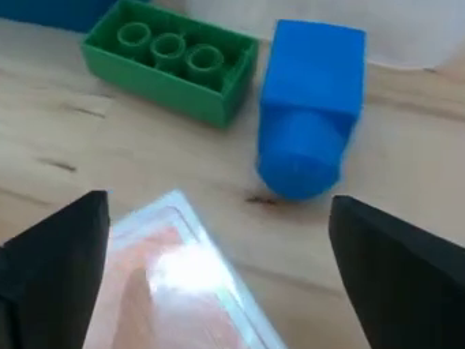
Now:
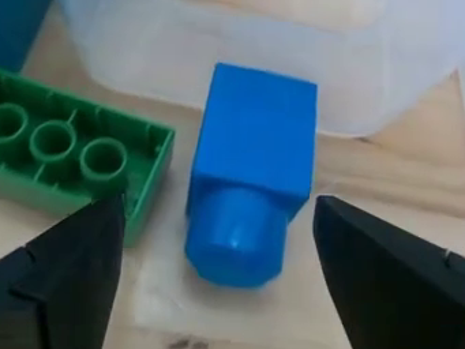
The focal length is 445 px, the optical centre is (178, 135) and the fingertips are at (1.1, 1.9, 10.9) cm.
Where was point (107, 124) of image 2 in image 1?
[207, 36]
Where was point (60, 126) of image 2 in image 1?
[174, 36]
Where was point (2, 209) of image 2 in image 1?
[126, 102]
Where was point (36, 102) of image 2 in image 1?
[156, 22]
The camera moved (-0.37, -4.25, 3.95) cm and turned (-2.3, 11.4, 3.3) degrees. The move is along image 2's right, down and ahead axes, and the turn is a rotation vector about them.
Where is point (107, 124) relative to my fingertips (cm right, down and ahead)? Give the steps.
Same point in image 1: (207, 36)
Lens distortion: small
Without the rotation = (207, 36) rotated by (2.3, -11.4, -3.3) degrees = (112, 17)
Parallax in y = 17 - 124 = -107 px
Pixels from centre = 17 - 135 = -118 px
Depth = (focal length * move down - pixels from centre * move ahead) / parallax = (445 * (-4.25) - (-118) * 3.95) / (-107) = (-1891.25 - (-466.1)) / (-107) = -1425.15 / (-107) = 13.3 cm
Right of the camera = (x - centre x) * depth / focal length = (107 - 178) * 13.3 / 445 = -2.1 cm
Down from the camera = (y - centre y) * depth / focal length = (124 - 135) * 13.3 / 445 = -0.3 cm
From the fingertips = (right, down, depth) - fingertips = (-2.1, -0.3, 13.3) - (1.1, 1.9, 10.9) = (-3.2, -2.2, 2.4) cm
Between the fingers? no
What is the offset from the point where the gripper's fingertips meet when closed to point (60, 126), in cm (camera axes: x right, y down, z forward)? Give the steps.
Same point in image 1: (174, 36)
Lens distortion: small
Without the rotation = (174, 36) rotated by (2.3, -11.4, -3.3) degrees = (77, 17)
Parallax in y = 17 - 126 = -109 px
Pixels from centre = 17 - 135 = -118 px
Depth = (focal length * move down - pixels from centre * move ahead) / parallax = (445 * (-4.25) - (-118) * 3.95) / (-109) = (-1891.25 - (-466.1)) / (-109) = -1425.15 / (-109) = 13.1 cm
Right of the camera = (x - centre x) * depth / focal length = (60 - 178) * 13.1 / 445 = -3.5 cm
Down from the camera = (y - centre y) * depth / focal length = (126 - 135) * 13.1 / 445 = -0.3 cm
From the fingertips = (right, down, depth) - fingertips = (-3.5, -0.3, 13.1) - (1.1, 1.9, 10.9) = (-4.6, -2.2, 2.2) cm
Between the fingers? no
